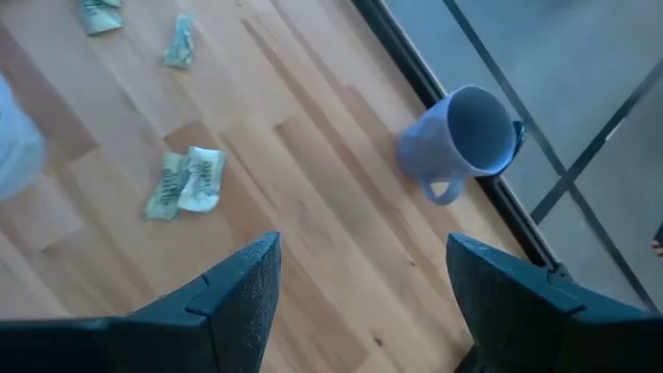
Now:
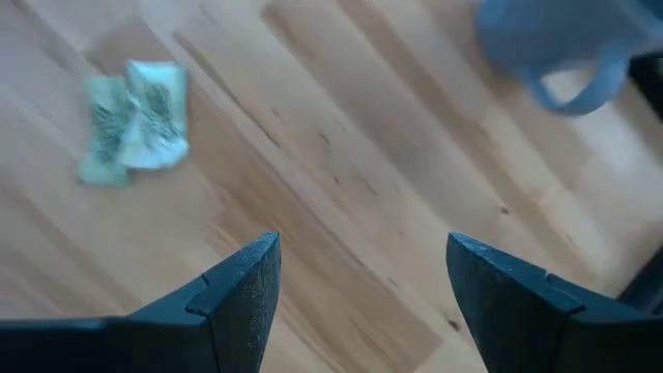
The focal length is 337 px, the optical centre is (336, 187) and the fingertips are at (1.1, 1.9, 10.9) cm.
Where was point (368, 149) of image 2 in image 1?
[328, 214]
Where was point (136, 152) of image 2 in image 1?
[186, 200]
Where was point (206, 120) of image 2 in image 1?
[231, 185]
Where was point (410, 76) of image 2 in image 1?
[357, 174]
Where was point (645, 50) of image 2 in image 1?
[476, 175]
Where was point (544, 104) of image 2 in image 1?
[431, 198]
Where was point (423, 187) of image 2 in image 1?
[361, 242]
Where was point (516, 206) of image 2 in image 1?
[419, 262]
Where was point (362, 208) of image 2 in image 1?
[323, 252]
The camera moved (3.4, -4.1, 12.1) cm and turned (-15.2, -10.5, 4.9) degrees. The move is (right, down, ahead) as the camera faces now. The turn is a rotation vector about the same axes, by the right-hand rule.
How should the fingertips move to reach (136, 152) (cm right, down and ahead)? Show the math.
Same point in image 1: (186, 200)
Lens distortion: small
With the camera's turn undone = (186, 200) rotated by (15.2, 10.5, -4.9) degrees = (251, 121)
Disparity in x = 251 - 136 = 115 px
Pixels from centre = 251 - 336 = -85 px
Depth = (focal length * move right - pixels from centre * move ahead) / disparity = (337 * 3.4 - (-85) * 12.1) / 115 = (1145.8 - (-1028.5)) / 115 = 2174.3 / 115 = 18.9 cm
Right of the camera = (x - centre x) * depth / focal length = (136 - 336) * 18.9 / 337 = -11.2 cm
Down from the camera = (y - centre y) * depth / focal length = (152 - 187) * 18.9 / 337 = -2.0 cm
Offset = (right, down, depth) - fingertips = (-11.2, -2.0, 18.9) - (1.1, 1.9, 10.9) = (-12.3, -3.9, 8.0) cm
Between the fingers? no
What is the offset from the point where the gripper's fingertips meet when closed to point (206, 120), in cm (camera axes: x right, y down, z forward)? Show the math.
Same point in image 1: (231, 185)
Lens distortion: small
With the camera's turn undone = (231, 185) rotated by (15.2, 10.5, -4.9) degrees = (290, 102)
Disparity in x = 290 - 206 = 84 px
Pixels from centre = 290 - 336 = -46 px
Depth = (focal length * move right - pixels from centre * move ahead) / disparity = (337 * 3.4 - (-46) * 12.1) / 84 = (1145.8 - (-556.6)) / 84 = 1702.4 / 84 = 20.3 cm
Right of the camera = (x - centre x) * depth / focal length = (206 - 336) * 20.3 / 337 = -7.8 cm
Down from the camera = (y - centre y) * depth / focal length = (120 - 187) * 20.3 / 337 = -4.0 cm
Offset = (right, down, depth) - fingertips = (-7.8, -4.0, 20.3) - (1.1, 1.9, 10.9) = (-8.9, -5.9, 9.4) cm
Between the fingers? no
